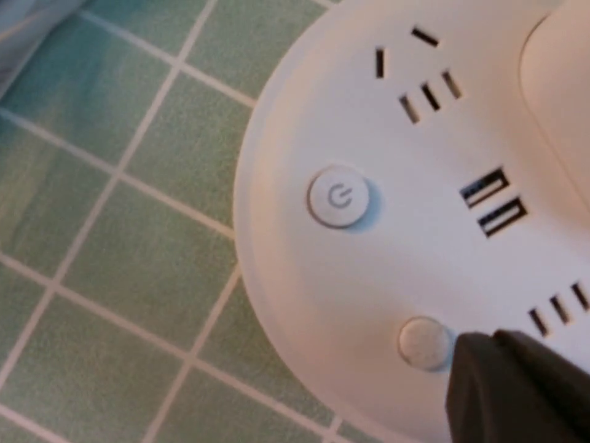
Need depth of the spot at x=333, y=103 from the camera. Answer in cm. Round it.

As far as I can tell, the spot at x=333, y=103 is 14cm from the camera.

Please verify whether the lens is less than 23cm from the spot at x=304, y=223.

yes

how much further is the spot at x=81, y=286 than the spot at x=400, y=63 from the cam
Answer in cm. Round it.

The range offset of the spot at x=81, y=286 beyond the spot at x=400, y=63 is 2cm.

